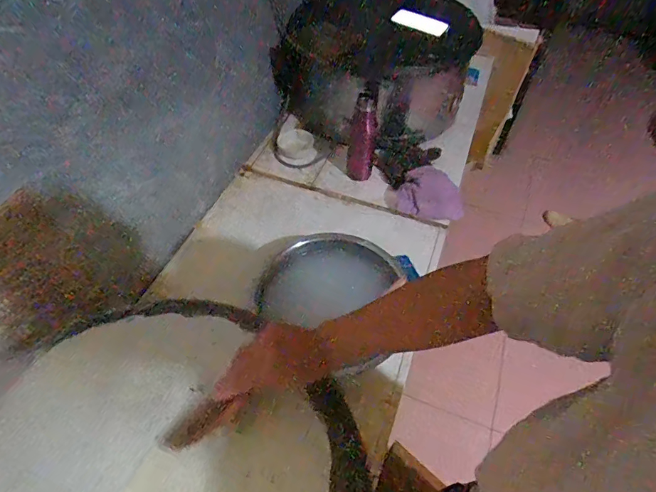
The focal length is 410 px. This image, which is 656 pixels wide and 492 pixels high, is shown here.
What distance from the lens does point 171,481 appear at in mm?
465

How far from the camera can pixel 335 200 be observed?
108.7 cm

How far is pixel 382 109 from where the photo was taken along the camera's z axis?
101.8 cm

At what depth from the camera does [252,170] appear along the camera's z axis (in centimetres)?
110.3

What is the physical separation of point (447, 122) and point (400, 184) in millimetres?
197

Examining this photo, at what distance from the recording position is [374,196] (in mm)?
1042

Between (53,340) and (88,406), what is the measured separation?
10.9 centimetres

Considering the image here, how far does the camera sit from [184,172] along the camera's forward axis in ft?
3.161

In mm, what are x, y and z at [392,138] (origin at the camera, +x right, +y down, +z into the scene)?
(171, -284, 1080)

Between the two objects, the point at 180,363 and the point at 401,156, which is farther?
the point at 401,156

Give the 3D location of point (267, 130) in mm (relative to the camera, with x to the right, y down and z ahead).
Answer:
(-161, -310, 1091)

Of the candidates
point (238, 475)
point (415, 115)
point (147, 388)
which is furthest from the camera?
point (415, 115)

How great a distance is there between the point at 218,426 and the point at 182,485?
0.231ft

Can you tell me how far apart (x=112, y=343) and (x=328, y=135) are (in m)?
0.746

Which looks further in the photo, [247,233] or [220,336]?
[247,233]

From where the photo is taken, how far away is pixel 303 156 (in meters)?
1.115

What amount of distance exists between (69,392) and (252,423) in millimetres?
253

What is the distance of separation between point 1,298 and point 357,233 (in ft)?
2.555

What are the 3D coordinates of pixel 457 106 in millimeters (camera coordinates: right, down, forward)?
(303, -328, 956)

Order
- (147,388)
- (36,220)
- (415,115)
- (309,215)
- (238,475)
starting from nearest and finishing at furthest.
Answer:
1. (238,475)
2. (147,388)
3. (36,220)
4. (415,115)
5. (309,215)

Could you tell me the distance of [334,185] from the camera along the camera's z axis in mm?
1077

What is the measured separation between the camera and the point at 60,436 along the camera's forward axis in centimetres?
50.7
